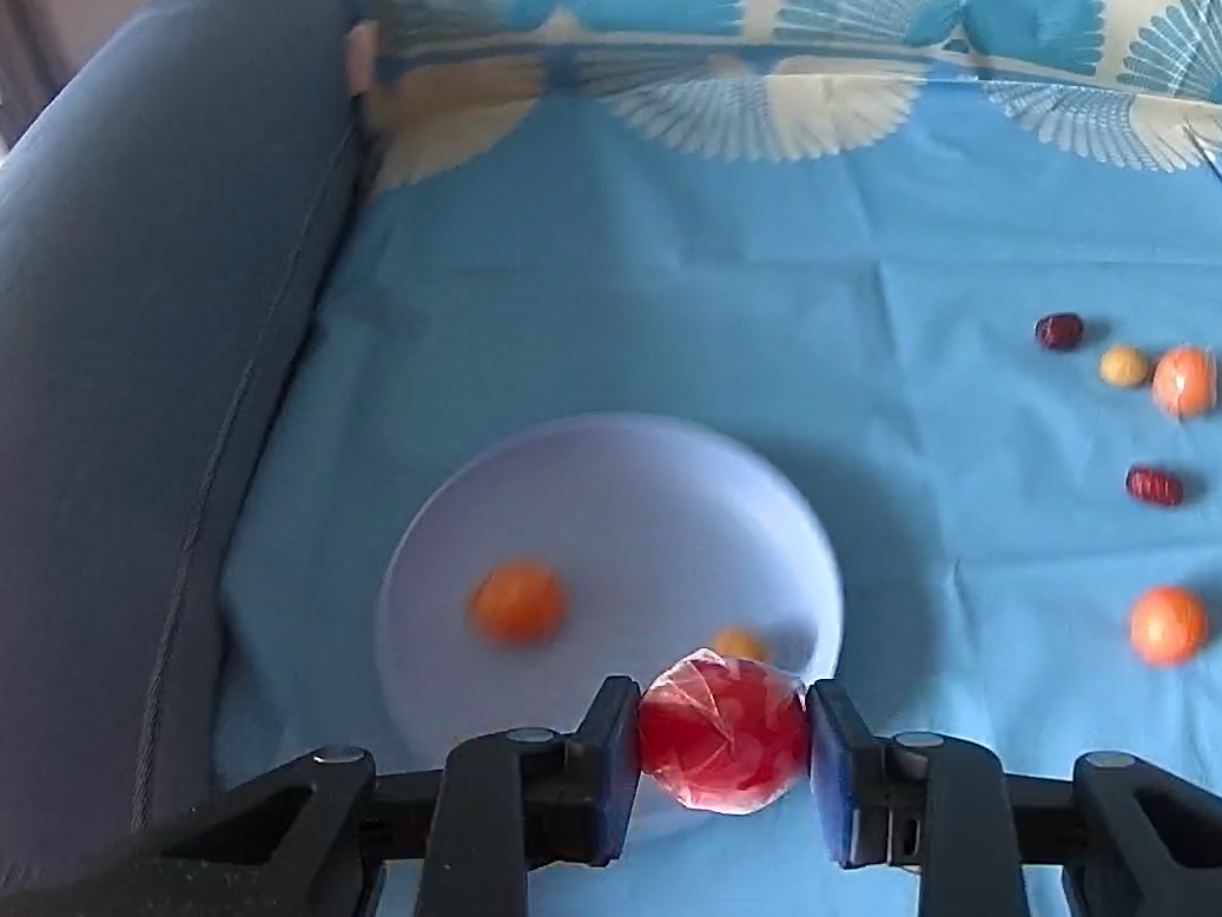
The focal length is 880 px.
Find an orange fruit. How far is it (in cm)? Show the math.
Location: (517, 602)
Opposite edges: (471, 622), (563, 588)
Apparent span = √((563 - 471)² + (622 - 588)²) = 98 px
Actual span ≈ 4.2 cm
Depth = focal length × actual span / apparent span = 880 × 4.2 / 98 = 37.7 cm
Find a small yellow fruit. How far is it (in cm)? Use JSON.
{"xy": [1123, 364], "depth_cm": 46.5}
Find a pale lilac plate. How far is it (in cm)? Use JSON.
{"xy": [635, 500], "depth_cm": 41.0}
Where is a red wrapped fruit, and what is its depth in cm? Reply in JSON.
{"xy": [721, 733], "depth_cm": 13.1}
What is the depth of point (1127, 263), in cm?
53.6
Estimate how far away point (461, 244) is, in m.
0.529
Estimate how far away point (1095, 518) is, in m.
0.424
